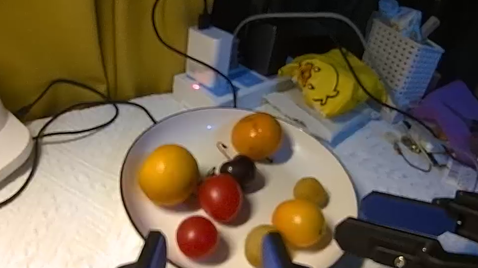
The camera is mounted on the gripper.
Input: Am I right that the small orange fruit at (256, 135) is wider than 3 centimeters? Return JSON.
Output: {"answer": true}
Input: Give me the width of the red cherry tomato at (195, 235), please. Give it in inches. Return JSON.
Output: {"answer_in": 1}
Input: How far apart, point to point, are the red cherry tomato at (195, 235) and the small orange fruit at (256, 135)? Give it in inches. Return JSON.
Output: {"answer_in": 4}
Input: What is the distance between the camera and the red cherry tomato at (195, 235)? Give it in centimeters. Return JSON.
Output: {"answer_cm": 18}
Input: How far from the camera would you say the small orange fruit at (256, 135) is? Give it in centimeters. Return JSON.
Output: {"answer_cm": 24}
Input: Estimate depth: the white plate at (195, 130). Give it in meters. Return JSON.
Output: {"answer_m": 0.27}
